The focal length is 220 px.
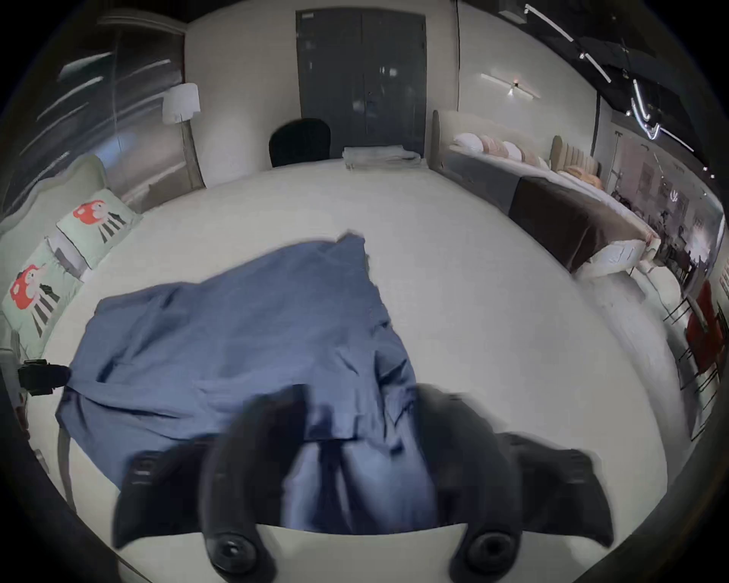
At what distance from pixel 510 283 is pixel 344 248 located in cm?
23.1

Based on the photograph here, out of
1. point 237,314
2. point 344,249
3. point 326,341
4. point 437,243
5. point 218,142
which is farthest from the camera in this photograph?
point 218,142

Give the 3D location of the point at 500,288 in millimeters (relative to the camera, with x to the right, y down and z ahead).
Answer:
(177, -6, 246)

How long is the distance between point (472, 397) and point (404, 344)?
0.079 meters

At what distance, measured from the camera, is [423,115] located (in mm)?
1941

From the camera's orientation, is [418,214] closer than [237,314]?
No

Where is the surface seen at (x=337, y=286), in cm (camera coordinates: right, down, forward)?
(-2.9, -0.7, 22.6)

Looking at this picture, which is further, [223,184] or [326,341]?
[223,184]

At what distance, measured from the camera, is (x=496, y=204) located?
1.399m

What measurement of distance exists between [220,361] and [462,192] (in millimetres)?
652

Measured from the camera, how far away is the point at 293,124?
126.4cm

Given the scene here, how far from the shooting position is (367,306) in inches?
8.25

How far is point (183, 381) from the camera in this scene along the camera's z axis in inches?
5.79

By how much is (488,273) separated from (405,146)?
2633mm

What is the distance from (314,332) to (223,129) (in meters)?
2.753

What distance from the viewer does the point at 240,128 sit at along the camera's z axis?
164.4 cm

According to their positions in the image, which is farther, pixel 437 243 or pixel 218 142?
pixel 218 142

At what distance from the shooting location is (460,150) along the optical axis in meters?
1.764

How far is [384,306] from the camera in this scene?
214mm

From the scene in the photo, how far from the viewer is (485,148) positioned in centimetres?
171.5

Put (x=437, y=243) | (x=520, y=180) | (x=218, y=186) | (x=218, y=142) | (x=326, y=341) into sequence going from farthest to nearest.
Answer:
(x=218, y=142), (x=520, y=180), (x=218, y=186), (x=437, y=243), (x=326, y=341)

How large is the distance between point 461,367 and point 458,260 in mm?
168

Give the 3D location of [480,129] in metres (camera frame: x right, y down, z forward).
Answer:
(1.392, -1.949, 1.850)
